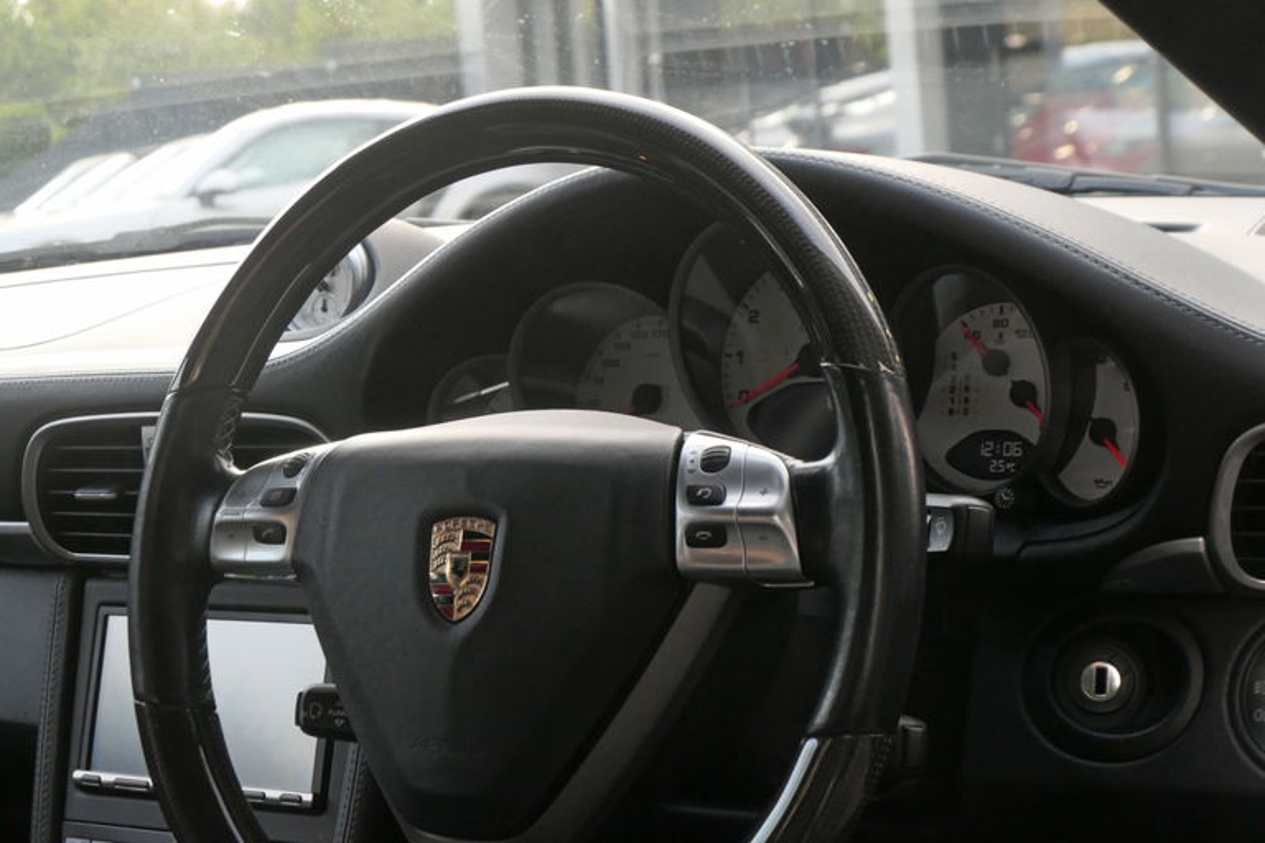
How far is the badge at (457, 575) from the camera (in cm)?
99.0
